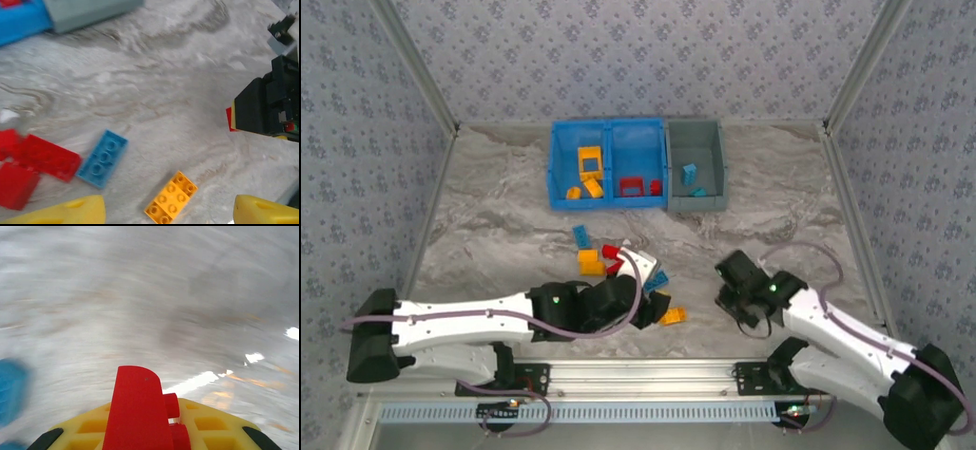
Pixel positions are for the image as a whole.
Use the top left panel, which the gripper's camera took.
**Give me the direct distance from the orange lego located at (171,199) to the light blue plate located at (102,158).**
around 9.2 centimeters

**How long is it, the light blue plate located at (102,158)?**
around 6.4 centimeters

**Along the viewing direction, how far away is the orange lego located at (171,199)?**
around 24.8 centimeters

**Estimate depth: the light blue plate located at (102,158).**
around 25.1 centimeters

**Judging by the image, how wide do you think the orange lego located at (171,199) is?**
around 3.2 centimeters

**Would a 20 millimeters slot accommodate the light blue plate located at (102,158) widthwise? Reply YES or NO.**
NO

